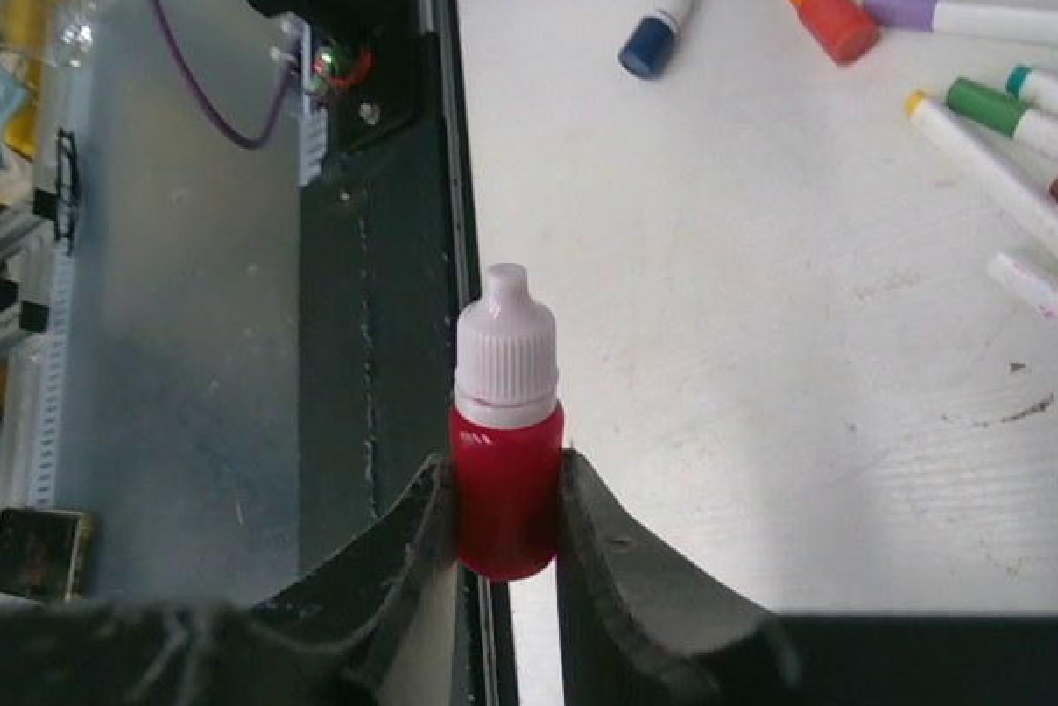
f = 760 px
depth to the blue-capped marker:
37.1 cm
the small red dropper bottle at pixel (x=507, y=419) aperture needed:
1.9 cm
the small red dropper bottle at pixel (x=507, y=419) depth:
12.5 cm
real distance the small red dropper bottle at pixel (x=507, y=419) to the blue-capped marker at pixel (x=647, y=51):
30.6 cm
